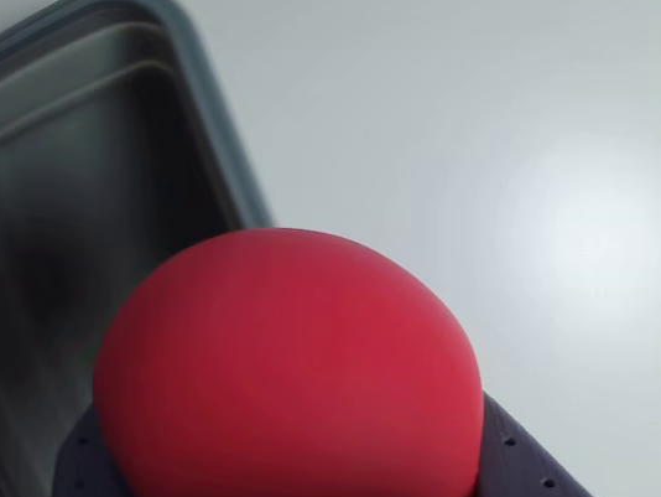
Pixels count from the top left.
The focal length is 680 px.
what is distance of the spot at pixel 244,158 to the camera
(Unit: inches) 6.8 in.
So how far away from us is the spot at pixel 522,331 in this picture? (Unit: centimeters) 23.4 cm.
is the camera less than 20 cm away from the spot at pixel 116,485 Yep.
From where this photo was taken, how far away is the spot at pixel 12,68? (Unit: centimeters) 18.8 cm.
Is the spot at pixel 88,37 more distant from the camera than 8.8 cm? Yep.
